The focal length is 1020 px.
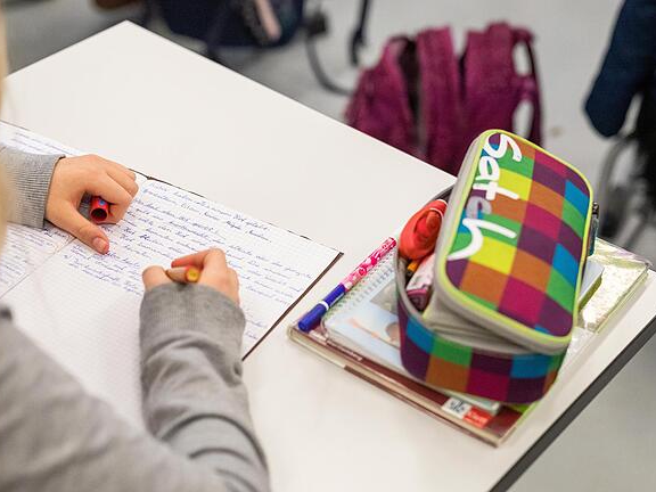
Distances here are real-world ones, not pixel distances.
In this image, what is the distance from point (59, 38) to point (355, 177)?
1608 millimetres

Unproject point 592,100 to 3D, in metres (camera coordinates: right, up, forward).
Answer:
(0.43, 0.24, 1.65)

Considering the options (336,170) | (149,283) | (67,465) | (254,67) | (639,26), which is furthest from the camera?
(254,67)

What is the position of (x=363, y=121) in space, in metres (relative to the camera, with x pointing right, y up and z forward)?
(0.06, 0.21, 1.71)

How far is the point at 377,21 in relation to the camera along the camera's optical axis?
8.52ft

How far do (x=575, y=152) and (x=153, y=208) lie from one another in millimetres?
1366

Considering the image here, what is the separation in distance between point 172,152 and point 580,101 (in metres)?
1.43

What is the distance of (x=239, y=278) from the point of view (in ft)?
3.24

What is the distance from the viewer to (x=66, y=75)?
4.15ft

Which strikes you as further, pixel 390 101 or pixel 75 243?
pixel 390 101

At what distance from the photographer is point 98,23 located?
8.46 feet

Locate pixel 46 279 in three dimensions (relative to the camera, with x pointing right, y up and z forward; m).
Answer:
(-0.27, -0.03, 0.99)

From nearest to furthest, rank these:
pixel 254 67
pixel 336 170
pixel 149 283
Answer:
pixel 149 283
pixel 336 170
pixel 254 67

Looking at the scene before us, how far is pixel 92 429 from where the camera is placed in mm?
680

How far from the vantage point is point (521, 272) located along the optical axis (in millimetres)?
838

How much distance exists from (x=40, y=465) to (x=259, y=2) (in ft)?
4.96

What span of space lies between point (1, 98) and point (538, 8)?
2.15 m

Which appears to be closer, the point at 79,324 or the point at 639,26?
the point at 79,324

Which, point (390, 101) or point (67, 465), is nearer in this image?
point (67, 465)

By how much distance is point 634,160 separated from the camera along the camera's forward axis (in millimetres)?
1643

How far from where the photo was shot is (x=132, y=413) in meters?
0.86

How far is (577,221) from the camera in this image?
36.3 inches

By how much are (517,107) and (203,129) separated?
678 millimetres
